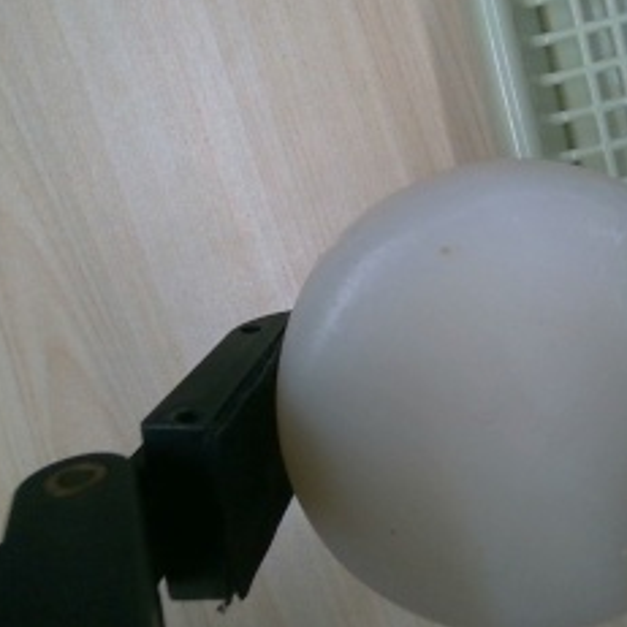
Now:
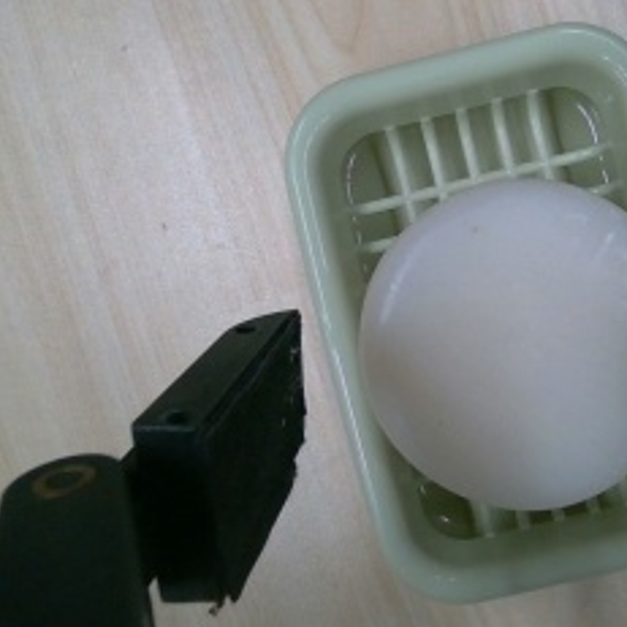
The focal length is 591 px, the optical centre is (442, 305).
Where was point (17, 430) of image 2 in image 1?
[142, 215]
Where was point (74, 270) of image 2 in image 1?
[199, 51]
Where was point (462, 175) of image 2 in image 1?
out of view
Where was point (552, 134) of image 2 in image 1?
out of view
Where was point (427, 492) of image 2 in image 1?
hidden
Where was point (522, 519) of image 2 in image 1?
out of view
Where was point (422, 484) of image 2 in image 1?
hidden
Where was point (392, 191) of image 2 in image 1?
out of view
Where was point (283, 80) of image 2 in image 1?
out of view
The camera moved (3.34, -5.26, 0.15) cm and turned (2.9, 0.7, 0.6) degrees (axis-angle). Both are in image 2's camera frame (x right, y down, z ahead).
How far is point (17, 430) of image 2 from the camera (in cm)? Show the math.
Match in image 1: (142, 215)
Lens distortion: small
With the camera's turn undone = (142, 215) rotated by (-2.9, -0.7, -0.6) degrees = (134, 248)
Shift in y = 248 - 430 = -182 px
Pixels from centre = 248 - 305 = -57 px
Depth = (focal length * move down - pixels from centre * move ahead) / shift = (591 * (-5.26) - (-57) * 0.15) / (-182) = (-3108.66 - (-8.55)) / (-182) = -3100.11 / (-182) = 17.0 cm
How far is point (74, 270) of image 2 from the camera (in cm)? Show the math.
Match in image 1: (199, 51)
Lens distortion: small
With the camera's turn undone = (199, 51) rotated by (-2.9, -0.7, -0.6) degrees = (193, 87)
Shift in y = 87 - 270 = -183 px
Pixels from centre = 87 - 305 = -218 px
Depth = (focal length * move down - pixels from centre * move ahead) / shift = (591 * (-5.26) - (-218) * 0.15) / (-183) = (-3108.66 - (-32.7)) / (-183) = -3075.96 / (-183) = 16.8 cm
